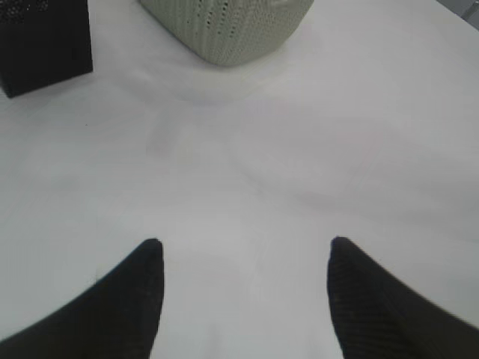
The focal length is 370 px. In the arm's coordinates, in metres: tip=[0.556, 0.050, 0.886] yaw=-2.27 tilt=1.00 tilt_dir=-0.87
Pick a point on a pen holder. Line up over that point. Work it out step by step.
Pen holder: pixel (44, 41)
Going straight down, the gripper lands at: (188, 337)
Offset right in the picture ≈ -0.129 m
Offset up in the picture ≈ 0.186 m
Picture right, in the arm's axes = (cos(yaw), sin(yaw)) = (cos(-2.27), sin(-2.27)) = (-0.644, -0.765)
Picture up, in the arm's axes = (-sin(yaw), cos(yaw)) = (0.765, -0.644)
Move = offset right × picture right + offset up × picture up = -0.129 × (-0.644, -0.765) + 0.186 × (0.765, -0.644) = (0.225, -0.021) m
New position = tip + move = (0.556, 0.050) + (0.225, -0.021) = (0.781, 0.029) m
Length of the move = √(0.225² + (-0.021)²) = 0.226 m
Lined up before the move (within 0.02 m)? 0.226 ≥ 0.02, so no
